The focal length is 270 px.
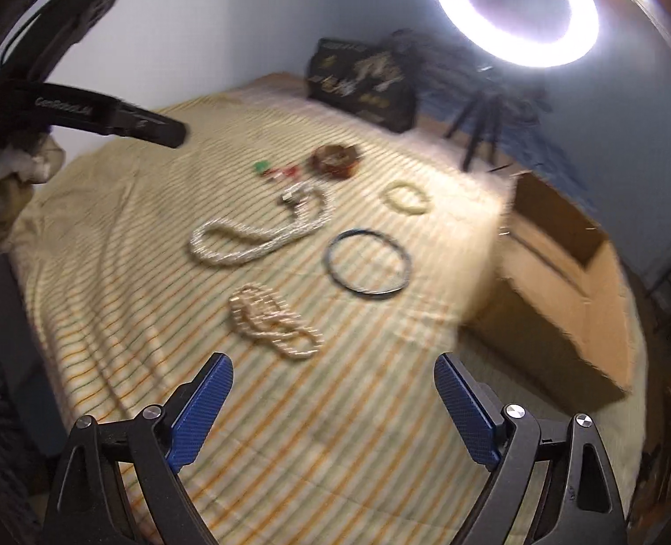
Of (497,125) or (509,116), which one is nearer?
(497,125)

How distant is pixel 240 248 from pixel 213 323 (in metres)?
0.071

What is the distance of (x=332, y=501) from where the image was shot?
112 mm

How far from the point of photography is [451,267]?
0.753 feet

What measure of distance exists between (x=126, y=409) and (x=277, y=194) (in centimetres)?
23.1

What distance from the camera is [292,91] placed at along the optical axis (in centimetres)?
51.2

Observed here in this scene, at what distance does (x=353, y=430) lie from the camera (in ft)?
0.458

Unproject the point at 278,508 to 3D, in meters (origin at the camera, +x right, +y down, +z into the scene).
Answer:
(-0.031, 0.130, 0.106)

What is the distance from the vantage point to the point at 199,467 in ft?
0.367

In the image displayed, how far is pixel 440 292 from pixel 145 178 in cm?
34.7

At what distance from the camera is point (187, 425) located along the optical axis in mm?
63

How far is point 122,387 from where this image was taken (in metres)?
0.126

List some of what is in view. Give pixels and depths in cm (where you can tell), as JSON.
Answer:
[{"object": "pearl strand", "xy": [273, 322]}, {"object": "open cardboard box", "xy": [561, 287], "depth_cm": 23.5}]

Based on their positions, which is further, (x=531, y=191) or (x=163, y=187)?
(x=531, y=191)

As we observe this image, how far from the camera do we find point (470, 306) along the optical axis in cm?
18.0

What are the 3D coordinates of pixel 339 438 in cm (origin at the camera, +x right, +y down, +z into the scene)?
(0.3, 9.5, 13.6)

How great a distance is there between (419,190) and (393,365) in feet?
0.710

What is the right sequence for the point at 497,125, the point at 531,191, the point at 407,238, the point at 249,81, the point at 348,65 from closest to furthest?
the point at 407,238, the point at 531,191, the point at 497,125, the point at 348,65, the point at 249,81
